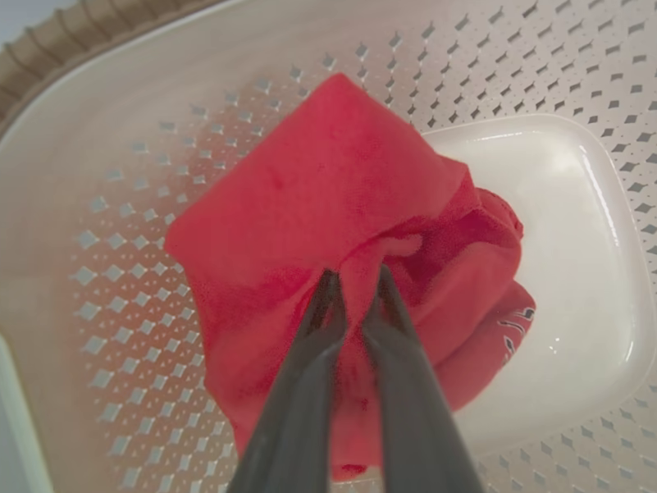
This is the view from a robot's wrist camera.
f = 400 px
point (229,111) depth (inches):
6
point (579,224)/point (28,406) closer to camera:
point (28,406)
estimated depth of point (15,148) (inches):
5
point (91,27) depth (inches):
4
